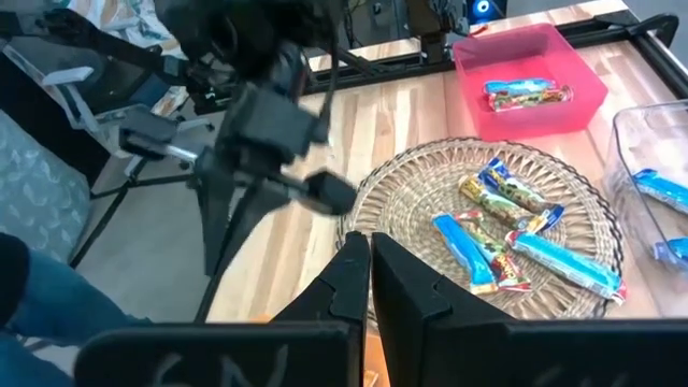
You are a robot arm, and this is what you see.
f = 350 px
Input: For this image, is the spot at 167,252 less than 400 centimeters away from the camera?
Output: yes
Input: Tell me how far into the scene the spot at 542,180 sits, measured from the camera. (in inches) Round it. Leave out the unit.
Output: 20
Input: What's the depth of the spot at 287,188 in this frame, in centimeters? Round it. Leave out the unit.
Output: 29
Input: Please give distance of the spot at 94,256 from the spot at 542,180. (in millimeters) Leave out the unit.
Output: 2323
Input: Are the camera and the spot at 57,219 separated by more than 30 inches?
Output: yes
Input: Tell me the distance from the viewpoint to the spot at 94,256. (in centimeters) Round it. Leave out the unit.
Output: 201
